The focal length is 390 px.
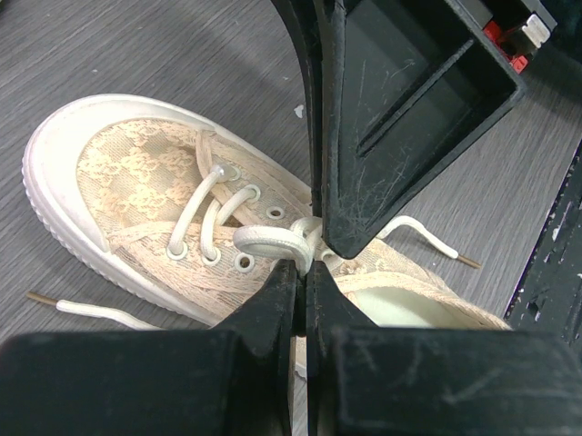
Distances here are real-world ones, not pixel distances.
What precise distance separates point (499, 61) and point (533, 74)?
266mm

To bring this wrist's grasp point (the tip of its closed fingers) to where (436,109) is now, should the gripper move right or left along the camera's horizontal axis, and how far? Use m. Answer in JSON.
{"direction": "right", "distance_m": 0.046}

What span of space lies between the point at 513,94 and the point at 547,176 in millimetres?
218

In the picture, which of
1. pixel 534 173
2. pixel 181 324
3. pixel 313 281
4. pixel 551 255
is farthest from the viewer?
pixel 534 173

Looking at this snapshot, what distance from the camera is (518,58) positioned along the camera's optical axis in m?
0.125

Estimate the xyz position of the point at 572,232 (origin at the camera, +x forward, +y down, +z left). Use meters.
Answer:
(0.283, 0.010, -0.210)

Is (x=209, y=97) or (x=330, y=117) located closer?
(x=330, y=117)

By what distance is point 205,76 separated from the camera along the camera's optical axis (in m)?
0.263

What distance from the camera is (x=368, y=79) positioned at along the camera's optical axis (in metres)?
0.127

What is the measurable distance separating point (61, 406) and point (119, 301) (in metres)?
0.194

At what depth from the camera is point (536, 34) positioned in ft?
0.390

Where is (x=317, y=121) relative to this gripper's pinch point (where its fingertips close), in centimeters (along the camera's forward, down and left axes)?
(0.3, -5.6, -0.7)

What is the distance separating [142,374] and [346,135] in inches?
4.27

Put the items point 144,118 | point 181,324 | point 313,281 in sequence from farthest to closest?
point 181,324
point 144,118
point 313,281

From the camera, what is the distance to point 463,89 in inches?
5.18

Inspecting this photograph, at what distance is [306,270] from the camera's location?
13.4cm

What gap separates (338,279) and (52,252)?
0.500 feet

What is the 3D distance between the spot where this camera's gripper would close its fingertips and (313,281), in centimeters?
3.2

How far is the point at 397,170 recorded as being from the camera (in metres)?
0.133

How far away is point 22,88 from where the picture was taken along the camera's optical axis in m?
0.236

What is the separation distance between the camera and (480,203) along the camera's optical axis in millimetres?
276

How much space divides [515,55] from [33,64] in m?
0.260

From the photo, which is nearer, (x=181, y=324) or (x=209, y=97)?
(x=181, y=324)

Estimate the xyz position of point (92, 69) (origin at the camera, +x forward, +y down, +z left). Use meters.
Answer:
(0.249, -0.093, 0.124)

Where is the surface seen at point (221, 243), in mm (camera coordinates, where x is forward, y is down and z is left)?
(175, 11, 30)

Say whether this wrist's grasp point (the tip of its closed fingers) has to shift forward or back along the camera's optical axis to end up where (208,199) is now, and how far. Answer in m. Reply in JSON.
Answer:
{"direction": "forward", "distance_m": 0.033}

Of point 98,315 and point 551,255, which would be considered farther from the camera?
point 551,255
